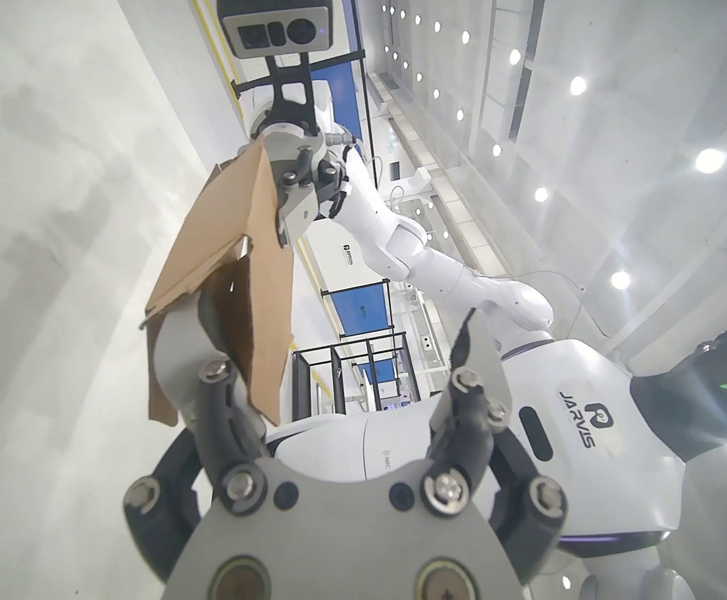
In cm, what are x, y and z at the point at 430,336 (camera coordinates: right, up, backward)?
(165.0, -62.9, -540.9)

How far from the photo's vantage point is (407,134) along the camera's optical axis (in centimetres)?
609.3

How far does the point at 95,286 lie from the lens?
0.25m

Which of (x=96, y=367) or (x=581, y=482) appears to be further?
(x=581, y=482)

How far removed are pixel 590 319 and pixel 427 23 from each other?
235.93 inches

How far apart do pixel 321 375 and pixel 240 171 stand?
344.5 centimetres

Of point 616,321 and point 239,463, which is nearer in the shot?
point 239,463

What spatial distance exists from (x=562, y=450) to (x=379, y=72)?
8.26 meters

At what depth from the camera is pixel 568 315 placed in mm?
3926

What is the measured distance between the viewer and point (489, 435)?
71mm

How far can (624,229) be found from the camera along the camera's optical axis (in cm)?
292.6

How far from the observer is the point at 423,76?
555.6 centimetres

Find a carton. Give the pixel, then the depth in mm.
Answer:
(226, 244), 105 mm

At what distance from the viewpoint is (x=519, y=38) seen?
3378 mm

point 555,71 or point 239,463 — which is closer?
point 239,463

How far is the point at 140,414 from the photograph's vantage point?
27.5cm

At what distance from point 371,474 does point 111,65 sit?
66.4 cm

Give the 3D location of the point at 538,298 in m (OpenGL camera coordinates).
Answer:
(0.376, 0.014, -0.524)
